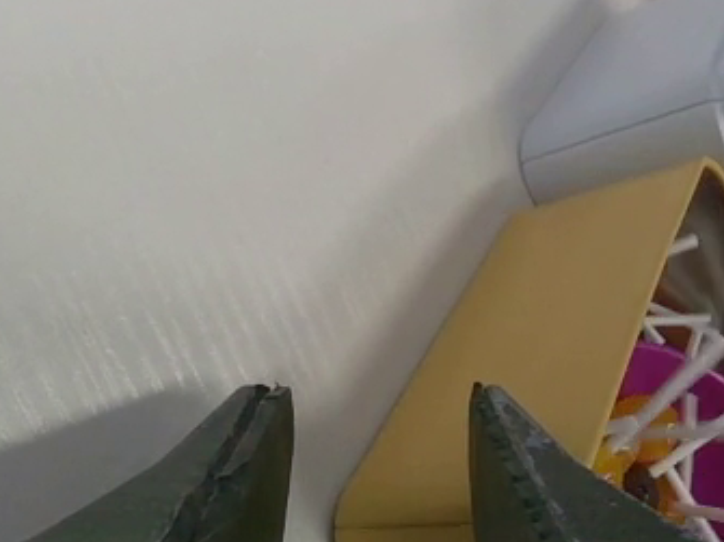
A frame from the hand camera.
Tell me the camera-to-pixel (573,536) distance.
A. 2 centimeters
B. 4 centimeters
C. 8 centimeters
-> C
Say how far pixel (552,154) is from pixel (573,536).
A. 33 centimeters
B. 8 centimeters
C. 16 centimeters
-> C
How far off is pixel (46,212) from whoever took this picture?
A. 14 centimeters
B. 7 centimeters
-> A
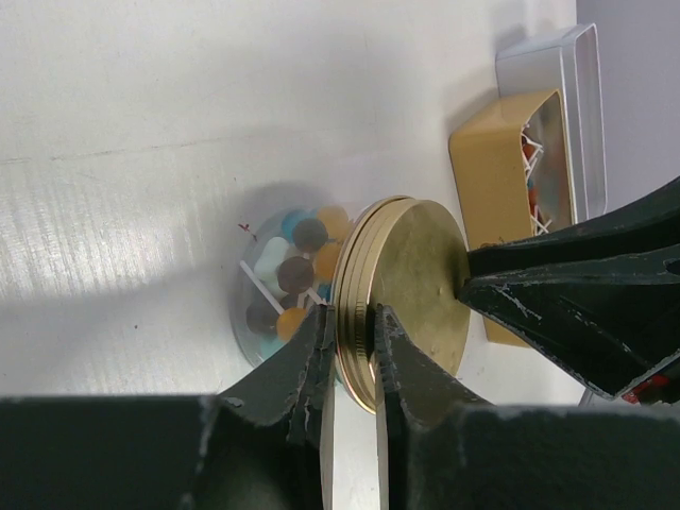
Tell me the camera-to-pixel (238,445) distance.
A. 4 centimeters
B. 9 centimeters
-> A
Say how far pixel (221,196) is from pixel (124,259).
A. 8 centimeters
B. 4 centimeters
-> B
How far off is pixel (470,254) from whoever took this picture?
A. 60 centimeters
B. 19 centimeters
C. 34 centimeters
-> B
